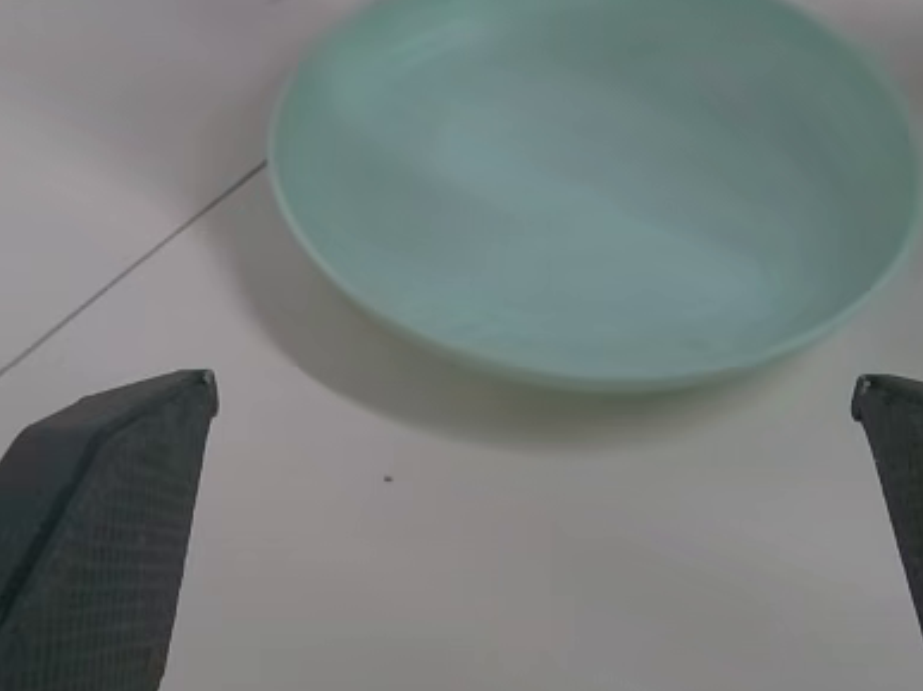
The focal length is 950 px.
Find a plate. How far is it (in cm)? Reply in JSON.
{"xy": [597, 165], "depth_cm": 30.4}
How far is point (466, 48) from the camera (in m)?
0.340
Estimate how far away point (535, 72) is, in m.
0.334
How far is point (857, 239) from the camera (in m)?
0.272
